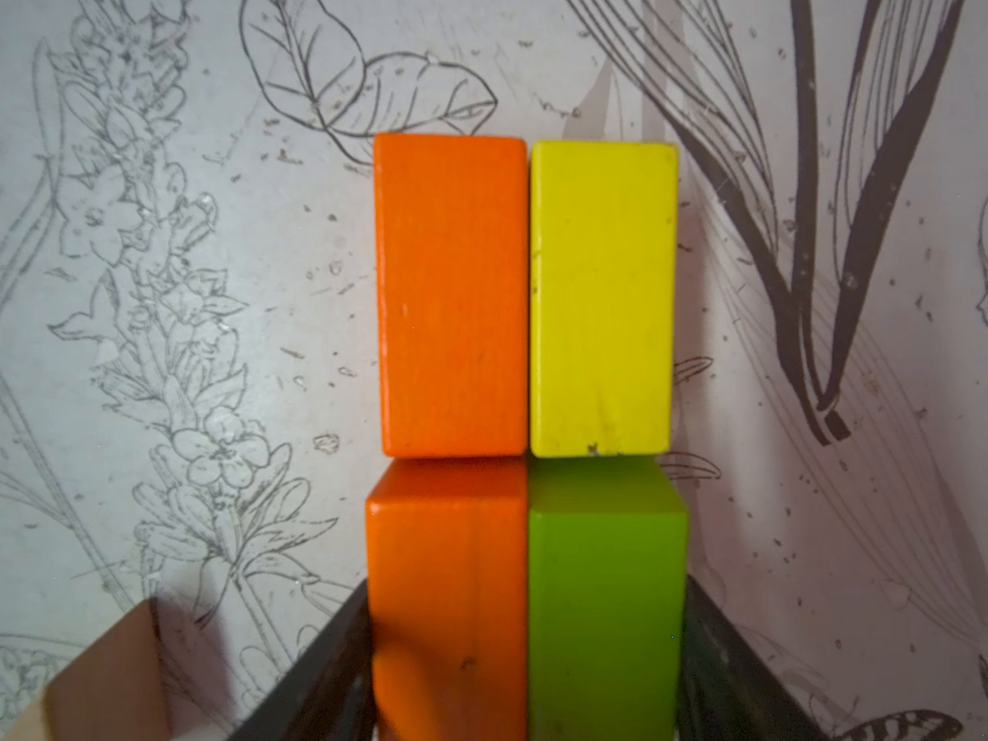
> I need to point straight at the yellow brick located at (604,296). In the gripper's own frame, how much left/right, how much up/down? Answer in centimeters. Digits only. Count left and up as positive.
-1.5, 5.8
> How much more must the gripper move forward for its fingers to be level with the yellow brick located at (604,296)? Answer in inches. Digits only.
0.8
